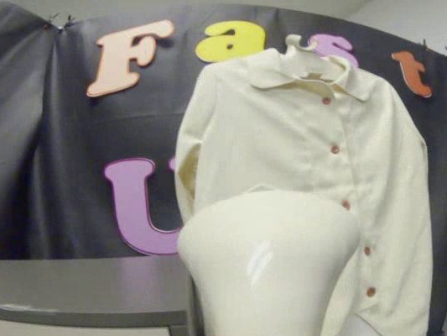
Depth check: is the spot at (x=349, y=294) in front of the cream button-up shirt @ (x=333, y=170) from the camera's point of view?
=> Yep.
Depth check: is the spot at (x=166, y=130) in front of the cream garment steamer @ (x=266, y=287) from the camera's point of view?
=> Nope.
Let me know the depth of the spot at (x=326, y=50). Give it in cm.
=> Roughly 86.8 cm.
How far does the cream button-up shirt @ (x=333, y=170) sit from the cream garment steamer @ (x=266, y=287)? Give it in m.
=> Roughly 0.324 m.
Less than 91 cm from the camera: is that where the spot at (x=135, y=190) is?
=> Yep.
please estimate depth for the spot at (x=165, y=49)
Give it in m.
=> Roughly 0.770 m.
